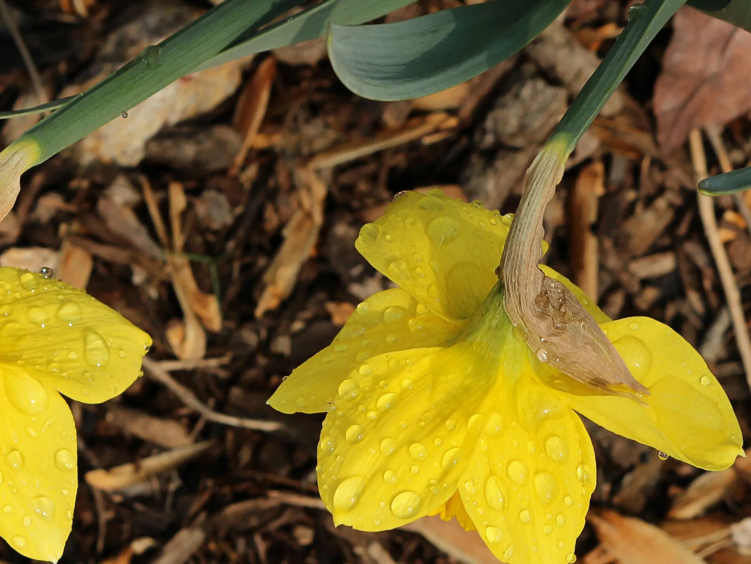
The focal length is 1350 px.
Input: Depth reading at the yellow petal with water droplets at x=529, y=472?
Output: 21.1 centimetres.
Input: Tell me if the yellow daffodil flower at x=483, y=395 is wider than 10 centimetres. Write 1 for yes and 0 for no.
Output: 0
